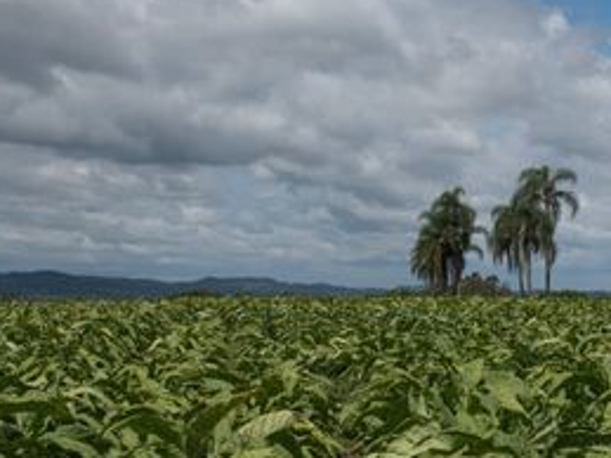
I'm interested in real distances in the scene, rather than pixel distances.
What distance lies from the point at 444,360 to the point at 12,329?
926cm

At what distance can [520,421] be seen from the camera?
6152mm

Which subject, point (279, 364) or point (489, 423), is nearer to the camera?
point (489, 423)

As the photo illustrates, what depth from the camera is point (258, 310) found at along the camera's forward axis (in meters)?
23.9

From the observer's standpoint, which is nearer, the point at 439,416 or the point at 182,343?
the point at 439,416

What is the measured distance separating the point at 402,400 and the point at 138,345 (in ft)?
23.0

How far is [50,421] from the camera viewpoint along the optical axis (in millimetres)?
6038

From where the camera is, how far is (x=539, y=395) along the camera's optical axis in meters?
6.84

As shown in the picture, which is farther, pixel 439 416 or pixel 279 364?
pixel 279 364

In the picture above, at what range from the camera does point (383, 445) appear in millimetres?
6415

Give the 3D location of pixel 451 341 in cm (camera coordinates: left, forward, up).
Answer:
(-189, 1241, -145)

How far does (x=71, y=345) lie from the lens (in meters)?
12.0

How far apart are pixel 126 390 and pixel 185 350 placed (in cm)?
350

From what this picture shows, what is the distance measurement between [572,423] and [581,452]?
5.02 feet

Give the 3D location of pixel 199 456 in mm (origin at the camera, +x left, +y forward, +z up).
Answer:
(501, 4801, -1101)

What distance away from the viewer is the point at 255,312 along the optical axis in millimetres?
22767

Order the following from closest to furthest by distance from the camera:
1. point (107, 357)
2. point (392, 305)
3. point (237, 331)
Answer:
point (107, 357)
point (237, 331)
point (392, 305)

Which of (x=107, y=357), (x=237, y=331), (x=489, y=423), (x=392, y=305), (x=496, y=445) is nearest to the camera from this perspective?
(x=496, y=445)

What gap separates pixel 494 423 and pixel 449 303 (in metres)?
24.7

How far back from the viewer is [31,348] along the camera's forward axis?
1162 centimetres

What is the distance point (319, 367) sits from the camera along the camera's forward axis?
37.1 ft

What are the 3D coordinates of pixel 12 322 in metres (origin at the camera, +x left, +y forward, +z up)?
(5.41, 19.17, -1.76)

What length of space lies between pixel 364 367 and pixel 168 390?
341cm
